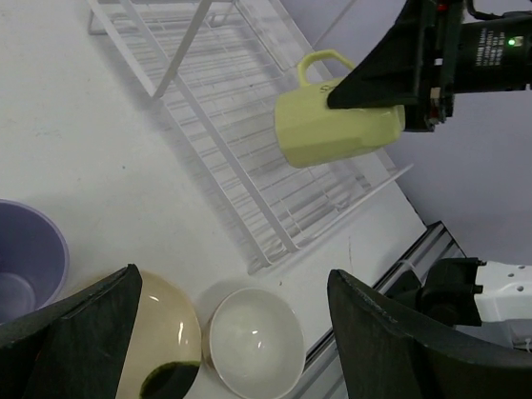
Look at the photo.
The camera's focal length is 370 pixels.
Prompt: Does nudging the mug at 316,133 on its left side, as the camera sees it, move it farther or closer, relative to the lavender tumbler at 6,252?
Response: farther

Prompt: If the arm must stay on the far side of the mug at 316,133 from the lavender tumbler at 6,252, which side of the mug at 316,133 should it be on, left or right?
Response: right

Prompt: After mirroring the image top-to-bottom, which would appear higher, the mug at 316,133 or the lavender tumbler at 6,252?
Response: the lavender tumbler

